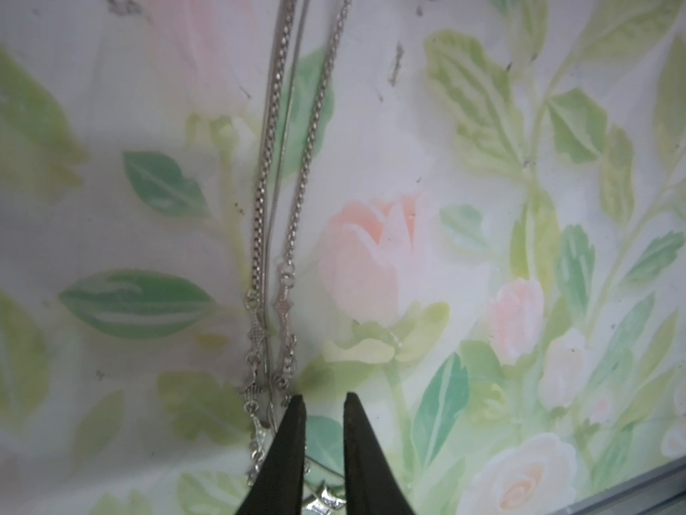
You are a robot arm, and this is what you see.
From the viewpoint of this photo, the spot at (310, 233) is 0.092 m away.
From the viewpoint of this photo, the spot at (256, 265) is 0.088 m away.
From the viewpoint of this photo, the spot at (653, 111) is 0.131 m away.
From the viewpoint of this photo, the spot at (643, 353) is 0.177 m away.
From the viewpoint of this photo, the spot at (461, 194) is 0.108 m away.
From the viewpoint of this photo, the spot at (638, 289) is 0.160 m away.
